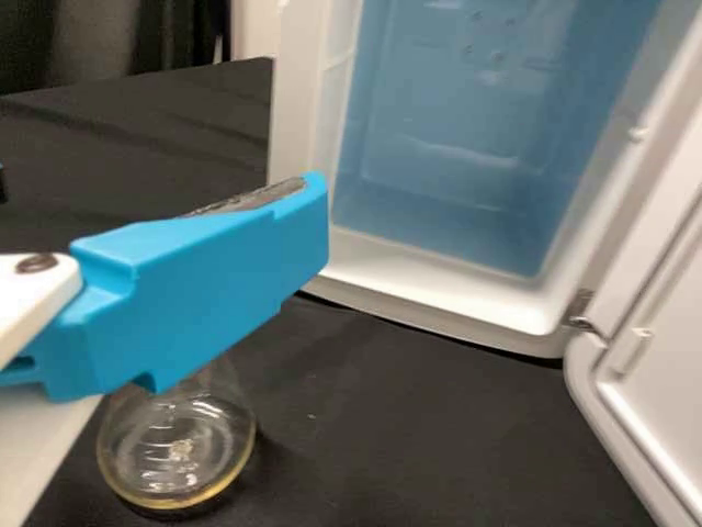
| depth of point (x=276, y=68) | 0.332 meters |
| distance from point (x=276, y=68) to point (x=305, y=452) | 0.255 meters |
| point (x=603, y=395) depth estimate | 0.328 meters |
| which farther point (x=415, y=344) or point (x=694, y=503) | point (x=415, y=344) |
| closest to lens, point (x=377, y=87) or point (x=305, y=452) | point (x=305, y=452) |
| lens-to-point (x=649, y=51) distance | 0.323 meters |
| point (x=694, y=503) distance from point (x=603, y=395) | 0.079 meters |
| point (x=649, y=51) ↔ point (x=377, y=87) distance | 0.251 meters |
